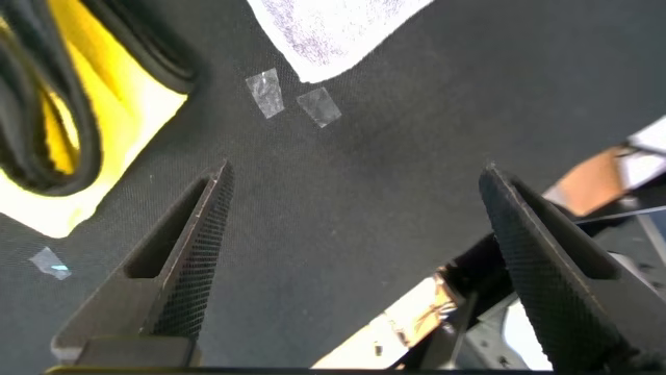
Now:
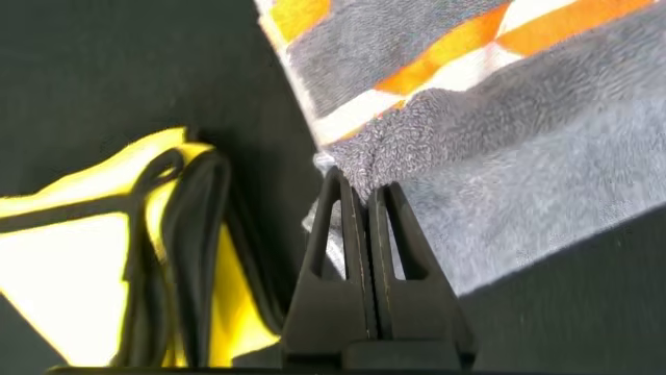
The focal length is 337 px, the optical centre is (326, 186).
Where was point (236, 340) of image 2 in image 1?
[136, 106]
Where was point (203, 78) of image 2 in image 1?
out of view
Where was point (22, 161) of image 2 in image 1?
out of view
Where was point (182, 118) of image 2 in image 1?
out of view
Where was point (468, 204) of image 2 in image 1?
out of view
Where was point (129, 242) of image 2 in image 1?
out of view
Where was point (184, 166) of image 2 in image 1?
out of view
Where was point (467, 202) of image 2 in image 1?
out of view
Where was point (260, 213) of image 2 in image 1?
out of view
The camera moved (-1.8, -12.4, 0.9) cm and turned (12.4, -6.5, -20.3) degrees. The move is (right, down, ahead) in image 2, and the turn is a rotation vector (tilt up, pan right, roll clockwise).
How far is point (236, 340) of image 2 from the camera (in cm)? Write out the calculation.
Match in image 1: (136, 106)
Lens distortion: small
Without the rotation = (136, 106) rotated by (-12.4, 6.5, 20.3) degrees = (213, 132)
Disparity in y = 132 - 340 = -208 px
Pixels from centre = 132 - 186 = -54 px
Depth = (focal length * move down - pixels from centre * move ahead) / disparity = (337 * (-12.4) - (-54) * 0.9) / (-208) = (-4178.8 - (-48.6)) / (-208) = -4130.2 / (-208) = 19.9 cm
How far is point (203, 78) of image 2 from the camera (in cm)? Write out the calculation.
Match in image 1: out of view, so can't triangulate
Estimated depth ≈ 20.3 cm
